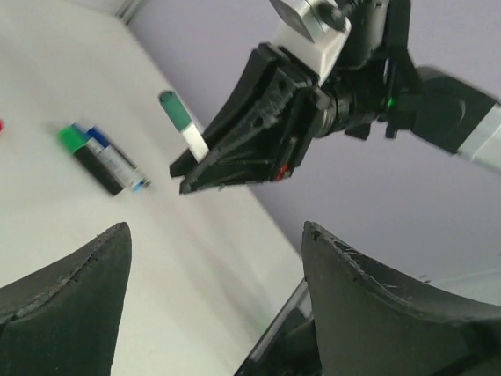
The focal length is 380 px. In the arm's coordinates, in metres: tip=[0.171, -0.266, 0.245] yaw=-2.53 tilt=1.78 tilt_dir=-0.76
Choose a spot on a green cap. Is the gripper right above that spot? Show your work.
Green cap: pixel (170, 103)
Where the gripper would land: below the picture
Error right in the picture ≈ -0.026 m
Error up in the picture ≈ 0.123 m
Picture right, in the arm's axes = (cos(yaw), sin(yaw)) = (cos(-2.53), sin(-2.53)) = (-0.819, -0.574)
Picture up, in the arm's axes = (-sin(yaw), cos(yaw)) = (0.574, -0.819)
Move = error right * picture right + error up * picture up = -0.026 * (-0.819, -0.574) + 0.123 * (0.574, -0.819) = (0.092, -0.086) m
New position = tip + move = (0.171, -0.266) + (0.092, -0.086) = (0.263, -0.352) m
Distance to move = sqrt(0.092^2 + (-0.086)^2) = 0.126 m
Lined up (within 0.02 m)? 0.126 >= 0.02, so no
